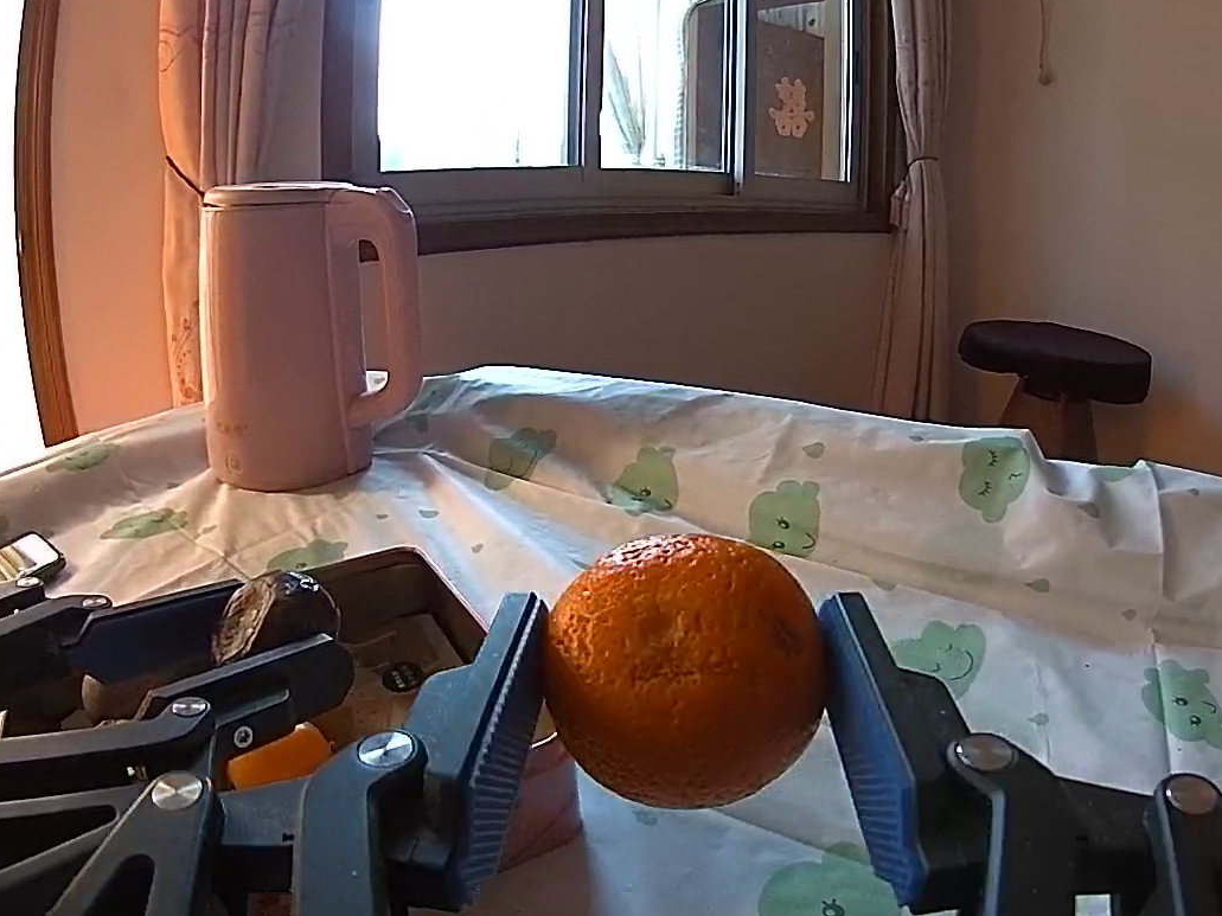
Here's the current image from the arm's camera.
From the lens, the orange at (x=685, y=666) is about 3.8 inches away.
The span of the orange at (x=685, y=666) from edge to edge is 1.7 inches.
